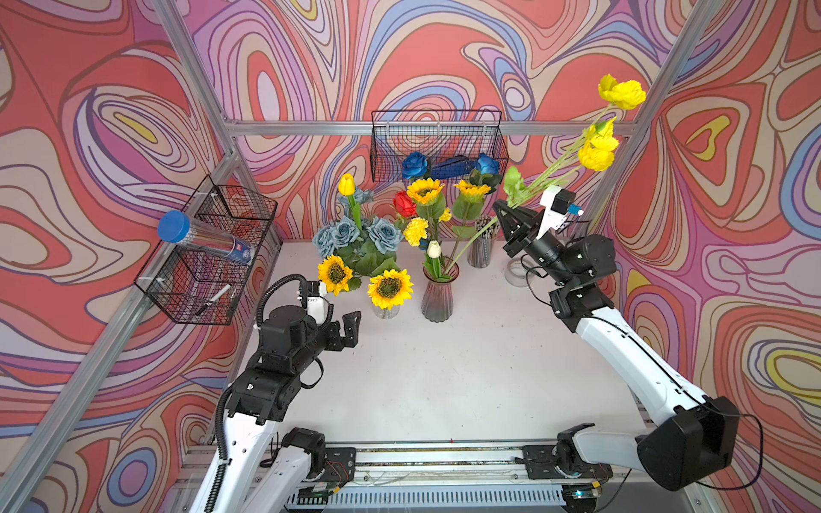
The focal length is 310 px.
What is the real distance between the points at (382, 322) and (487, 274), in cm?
42.4
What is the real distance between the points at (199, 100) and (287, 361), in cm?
76.3
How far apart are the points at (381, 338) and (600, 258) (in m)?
0.652
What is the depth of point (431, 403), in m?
0.843
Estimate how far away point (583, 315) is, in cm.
53.2
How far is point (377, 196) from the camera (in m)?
1.109
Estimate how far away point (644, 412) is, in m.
0.848
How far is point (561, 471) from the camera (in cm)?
72.8
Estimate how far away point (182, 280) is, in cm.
71.6
